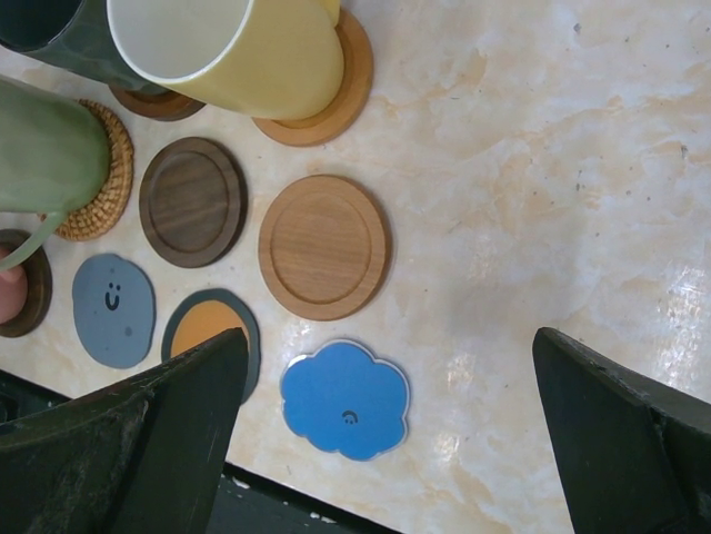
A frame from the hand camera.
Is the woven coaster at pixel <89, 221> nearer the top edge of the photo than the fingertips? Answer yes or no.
yes
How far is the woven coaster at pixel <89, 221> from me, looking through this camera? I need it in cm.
about 36.0cm
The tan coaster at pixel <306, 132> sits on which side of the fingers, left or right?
left
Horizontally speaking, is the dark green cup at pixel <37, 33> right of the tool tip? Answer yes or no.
no
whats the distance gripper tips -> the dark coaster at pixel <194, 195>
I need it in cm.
about 23.8cm
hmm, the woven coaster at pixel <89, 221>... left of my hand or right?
left
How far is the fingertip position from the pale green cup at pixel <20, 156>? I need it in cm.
about 28.3cm
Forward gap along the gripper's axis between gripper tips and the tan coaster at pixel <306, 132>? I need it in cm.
about 17.8cm
